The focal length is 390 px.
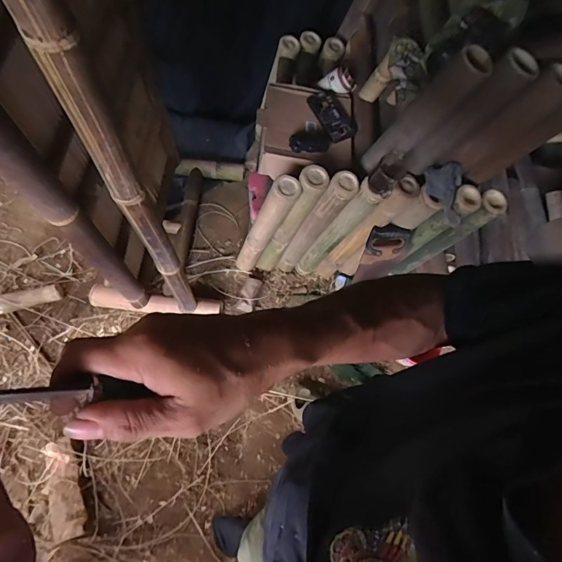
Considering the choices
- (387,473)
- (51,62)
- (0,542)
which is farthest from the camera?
(51,62)

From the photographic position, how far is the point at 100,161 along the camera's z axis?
64.6 centimetres

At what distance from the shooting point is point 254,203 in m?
1.27

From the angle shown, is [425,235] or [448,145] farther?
[425,235]

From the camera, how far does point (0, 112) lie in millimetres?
616

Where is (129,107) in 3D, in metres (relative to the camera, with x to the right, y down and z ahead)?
(-0.460, -0.528, 1.187)

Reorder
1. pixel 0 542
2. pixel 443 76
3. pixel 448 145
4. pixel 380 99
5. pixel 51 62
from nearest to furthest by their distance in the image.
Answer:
pixel 0 542, pixel 51 62, pixel 443 76, pixel 448 145, pixel 380 99

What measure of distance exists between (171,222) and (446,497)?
56.99 inches

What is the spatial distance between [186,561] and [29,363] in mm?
847

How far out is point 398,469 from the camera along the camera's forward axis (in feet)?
1.06

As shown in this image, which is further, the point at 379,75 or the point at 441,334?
the point at 379,75

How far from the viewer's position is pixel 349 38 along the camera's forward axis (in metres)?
1.31

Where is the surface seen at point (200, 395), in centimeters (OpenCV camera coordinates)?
(-4.5, 6.3, 21.5)

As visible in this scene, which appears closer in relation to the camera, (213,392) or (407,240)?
(213,392)

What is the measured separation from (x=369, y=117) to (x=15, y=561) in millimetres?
1183

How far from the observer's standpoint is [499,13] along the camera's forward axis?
1.03 metres

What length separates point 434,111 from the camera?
85.2 centimetres

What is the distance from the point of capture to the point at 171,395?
0.704 ft

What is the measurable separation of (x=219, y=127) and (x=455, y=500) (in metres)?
1.71

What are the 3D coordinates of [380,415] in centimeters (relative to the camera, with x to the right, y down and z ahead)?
(9.9, 13.3, 38.5)

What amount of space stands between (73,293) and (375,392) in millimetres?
1396

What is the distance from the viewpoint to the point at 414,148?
3.102ft

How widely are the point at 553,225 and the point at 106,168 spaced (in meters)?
1.50
